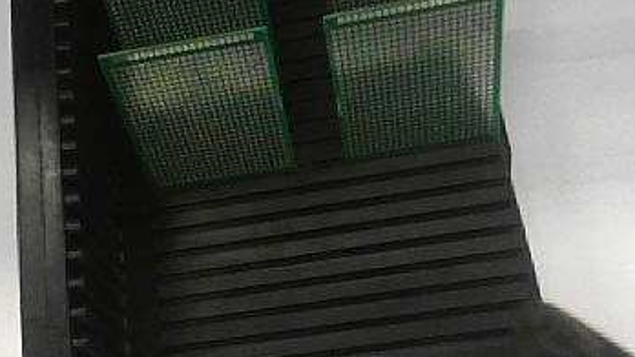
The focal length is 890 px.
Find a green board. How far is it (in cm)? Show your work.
Location: (413, 64)
Endpoints: (335, 86), (499, 60)
Apparent span = √((499 − 335)² + (86 − 60)²) = 166 px
Physical span ≈ 5.8 cm
Depth = focal length × physical span / apparent span = 890 × 5.8 / 166 = 31.1 cm
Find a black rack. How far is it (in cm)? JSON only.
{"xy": [336, 285], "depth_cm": 34.0}
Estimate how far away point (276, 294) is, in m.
0.34
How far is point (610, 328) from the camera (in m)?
0.35
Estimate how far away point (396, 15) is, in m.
0.30
